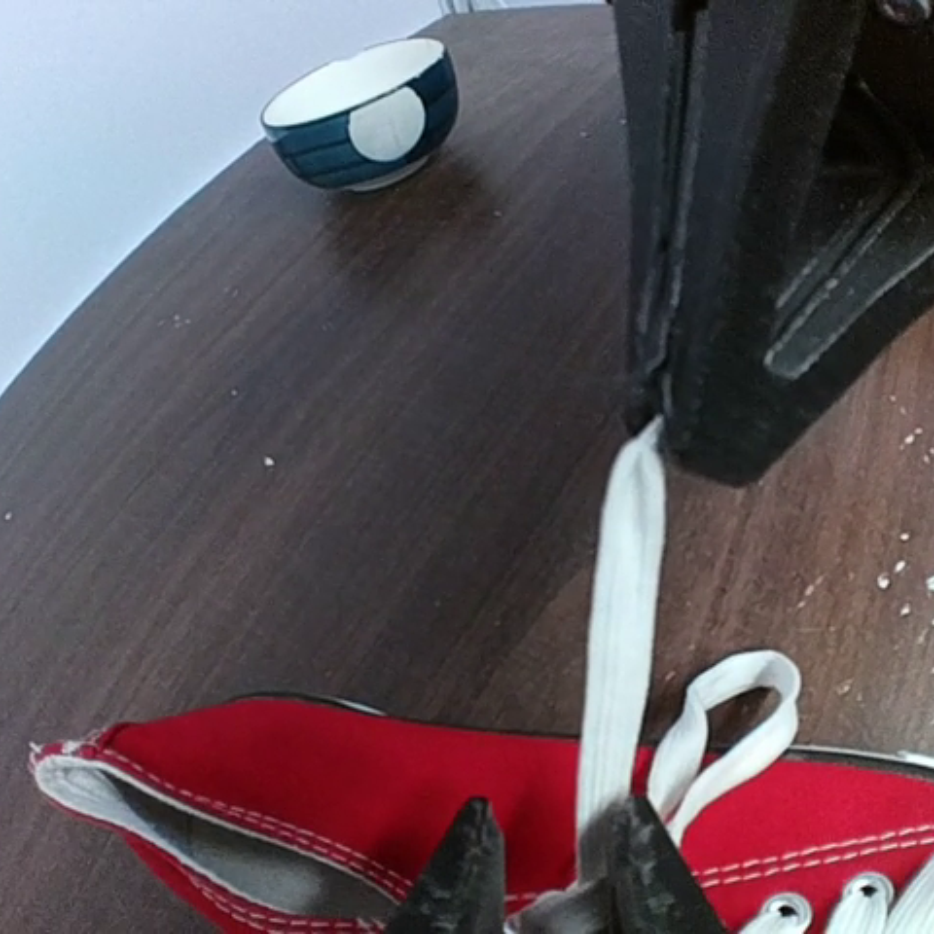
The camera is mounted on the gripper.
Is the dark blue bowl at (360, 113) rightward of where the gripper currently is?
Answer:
no
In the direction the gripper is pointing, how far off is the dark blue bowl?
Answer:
26.5 cm
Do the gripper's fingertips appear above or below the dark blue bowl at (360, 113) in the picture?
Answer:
below
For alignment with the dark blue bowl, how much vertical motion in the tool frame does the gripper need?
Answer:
up by 13.9 cm
